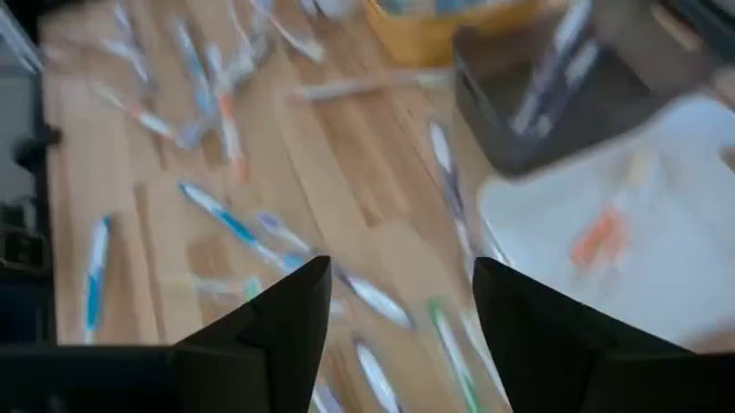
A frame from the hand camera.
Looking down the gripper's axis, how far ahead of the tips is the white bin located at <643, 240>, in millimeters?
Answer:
188 mm
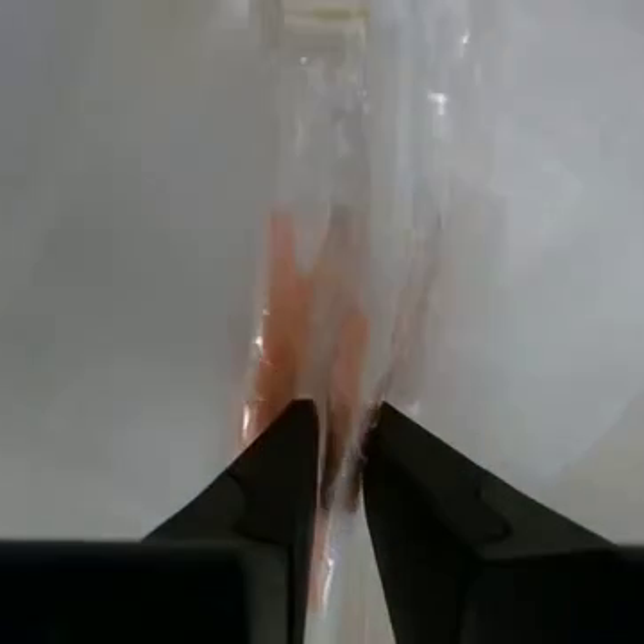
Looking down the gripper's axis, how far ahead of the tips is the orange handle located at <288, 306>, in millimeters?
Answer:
10 mm
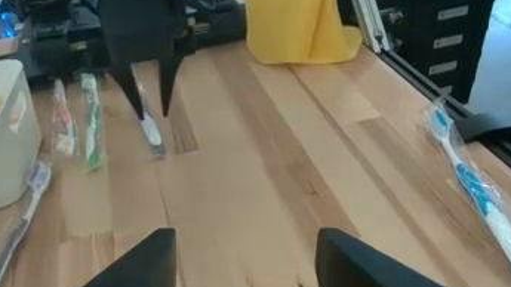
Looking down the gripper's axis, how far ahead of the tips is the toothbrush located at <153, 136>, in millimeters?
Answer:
351 mm
